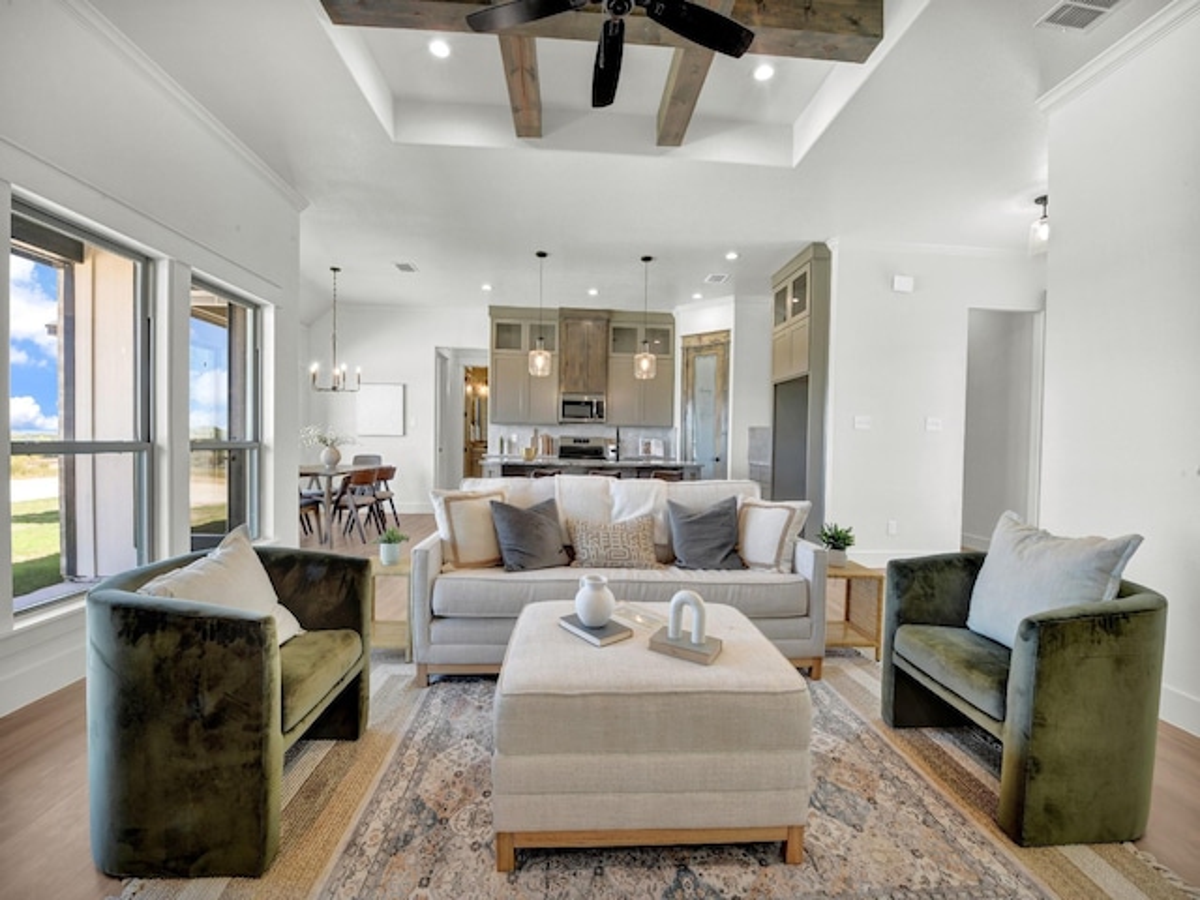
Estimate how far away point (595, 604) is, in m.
1.687
